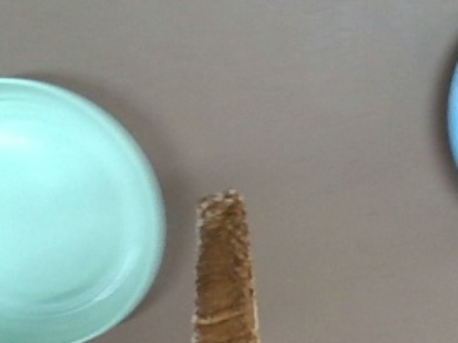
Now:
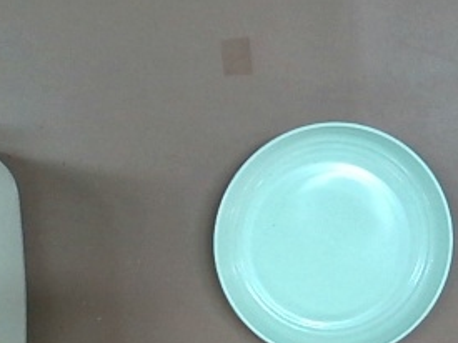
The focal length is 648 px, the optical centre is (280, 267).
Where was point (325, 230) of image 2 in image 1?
[14, 204]
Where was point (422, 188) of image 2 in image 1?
[94, 123]
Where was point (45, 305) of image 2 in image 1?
out of view
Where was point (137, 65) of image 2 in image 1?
out of view
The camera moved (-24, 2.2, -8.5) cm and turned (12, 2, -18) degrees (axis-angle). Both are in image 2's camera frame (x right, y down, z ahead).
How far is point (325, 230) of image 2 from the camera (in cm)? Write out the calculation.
In image 1: (14, 204)
Lens distortion: small
Corrected for the turn = (14, 204) rotated by (-12, -2, 18) degrees = (2, 255)
Parallax in x = 2 − 325 = -323 px
Pixels from centre = 2 − 280 = -278 px
Depth = (focal length × move right − pixels from centre × move ahead) ÷ parallax = (648 × (-24) − (-278) × (-8.5)) ÷ (-323) = (-15552 − 2363) ÷ (-323) = -17915 ÷ (-323) = 55.5 cm
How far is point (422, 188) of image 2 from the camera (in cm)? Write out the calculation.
In image 1: (94, 123)
Lens distortion: small
Corrected for the turn = (94, 123) rotated by (-12, -2, 18) degrees = (108, 206)
Parallax in x = 108 − 422 = -314 px
Pixels from centre = 108 − 280 = -172 px
Depth = (focal length × move right − pixels from centre × move ahead) ÷ parallax = (648 × (-24) − (-172) × (-8.5)) ÷ (-314) = (-15552 − 1462) ÷ (-314) = -17014 ÷ (-314) = 54.2 cm
